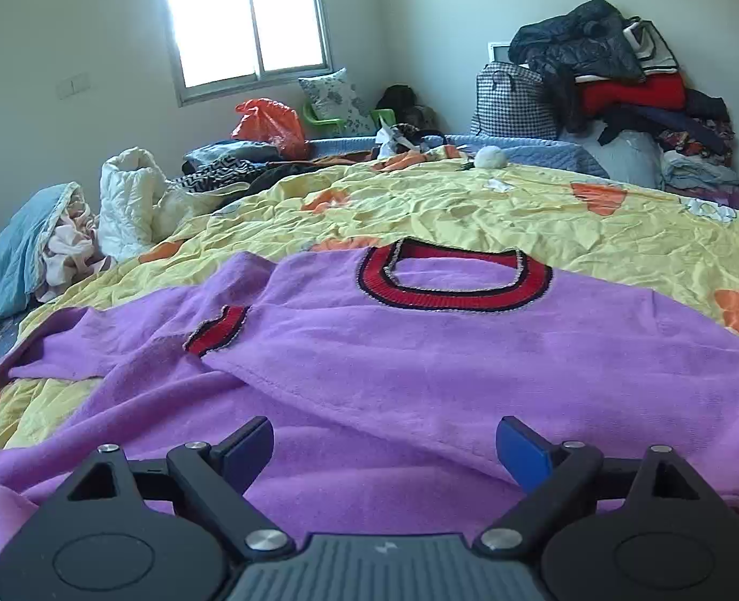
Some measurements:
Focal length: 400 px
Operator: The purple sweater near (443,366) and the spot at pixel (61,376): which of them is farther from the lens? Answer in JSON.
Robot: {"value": "spot at pixel (61,376)"}
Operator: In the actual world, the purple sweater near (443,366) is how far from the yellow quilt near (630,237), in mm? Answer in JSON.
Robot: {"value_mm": 317}
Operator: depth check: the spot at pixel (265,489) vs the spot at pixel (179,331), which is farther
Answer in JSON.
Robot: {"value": "spot at pixel (179,331)"}
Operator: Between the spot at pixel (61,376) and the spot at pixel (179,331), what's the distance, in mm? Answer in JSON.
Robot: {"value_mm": 147}
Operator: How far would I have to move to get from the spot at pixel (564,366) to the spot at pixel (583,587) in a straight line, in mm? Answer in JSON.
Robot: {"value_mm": 201}
